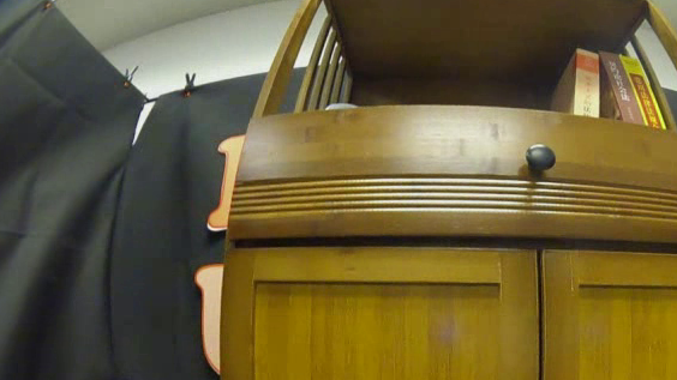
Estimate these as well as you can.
1. depth from camera for the closed shoe cabinet at (501, 335)
Report lengths in cm. Digits only.
26.4
2. how far away is the spot at pixel (509, 103) from the camera in this shot
Report lengths in cm. Digits only.
76.7
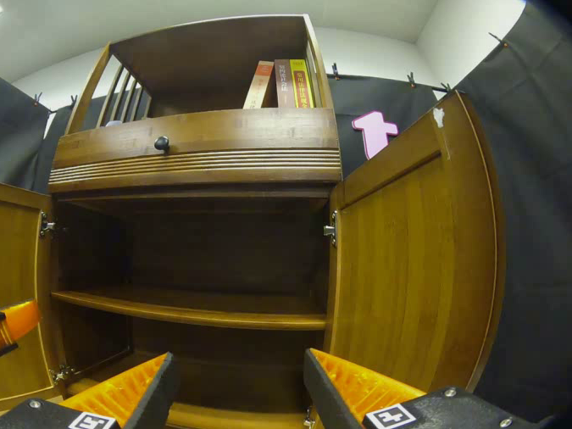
3. depth from camera for the spot at pixel (79, 58)
Report lengths in cm. Digits only.
123.6
4. how far away is the wooden shoe cabinet at (202, 158) from the camera in this shot
Report lengths in cm. Digits only.
42.3
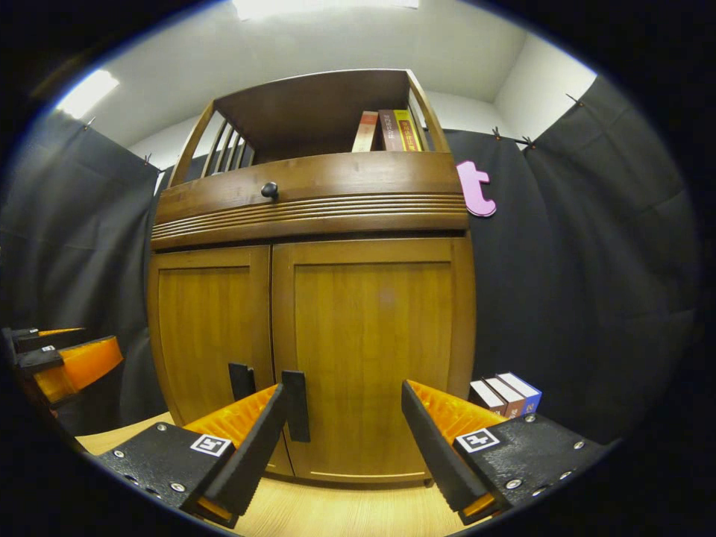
5. depth from camera for the spot at pixel (491, 268)
Report lengths in cm. Digits only.
80.8
6. how far away is the black knob at (269, 190) from the camera in this shot
Report lengths in cm. Digits only.
32.6
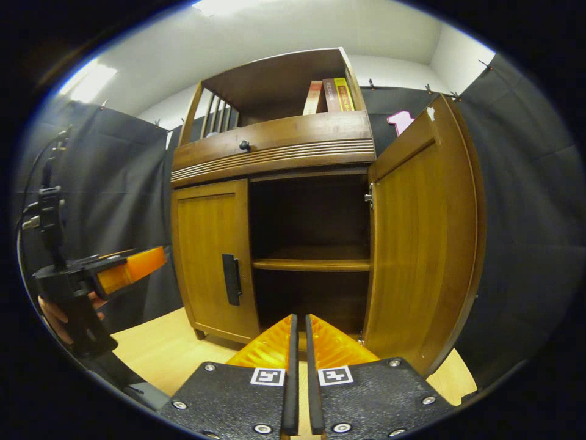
7. depth from camera for the light wood table at (158, 348)
Report lengths in cm. Digits only.
43.2
8. how far away is the spot at pixel (194, 207) from the camera in this shot
Report lengths in cm. Digits only.
50.1
